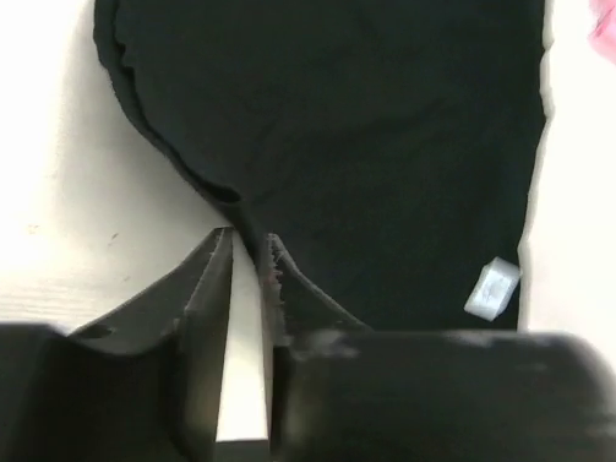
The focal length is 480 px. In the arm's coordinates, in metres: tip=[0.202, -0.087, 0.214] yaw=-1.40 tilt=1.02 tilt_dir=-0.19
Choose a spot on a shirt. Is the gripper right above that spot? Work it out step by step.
Shirt: pixel (337, 96)
Where the gripper would land: (107, 221)
Gap right in the picture ≈ 0.188 m
Gap up in the picture ≈ 0.106 m
Picture right, in the arm's axes = (cos(yaw), sin(yaw)) = (cos(-1.40), sin(-1.40)) = (0.170, -0.985)
Picture up, in the arm's axes = (-sin(yaw), cos(yaw)) = (0.985, 0.170)
Move = gap right × picture right + gap up × picture up = 0.188 × (0.170, -0.985) + 0.106 × (0.985, 0.170) = (0.136, -0.167) m
Target = tip + move = (0.202, -0.087) + (0.136, -0.167) = (0.338, -0.254) m
Distance to move = √(0.136² + (-0.167)²) = 0.215 m
Lined up (within 0.02 m)? 0.215 ≥ 0.02, so no
